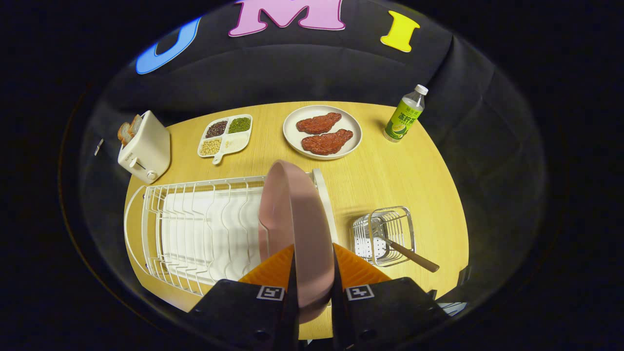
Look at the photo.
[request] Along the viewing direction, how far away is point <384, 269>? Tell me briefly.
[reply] The camera sees point <384, 269> at a depth of 25.1 centimetres.
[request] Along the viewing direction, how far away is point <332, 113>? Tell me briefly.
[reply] The camera sees point <332, 113> at a depth of 41.2 centimetres.
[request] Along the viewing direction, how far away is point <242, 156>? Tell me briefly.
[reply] The camera sees point <242, 156> at a depth of 35.2 centimetres.
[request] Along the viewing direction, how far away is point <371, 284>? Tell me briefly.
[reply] The camera sees point <371, 284> at a depth of 6.4 centimetres.
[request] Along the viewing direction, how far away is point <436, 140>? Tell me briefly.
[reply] The camera sees point <436, 140> at a depth of 65.9 centimetres.
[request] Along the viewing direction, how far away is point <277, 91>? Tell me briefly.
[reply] The camera sees point <277, 91> at a depth of 44.9 centimetres.
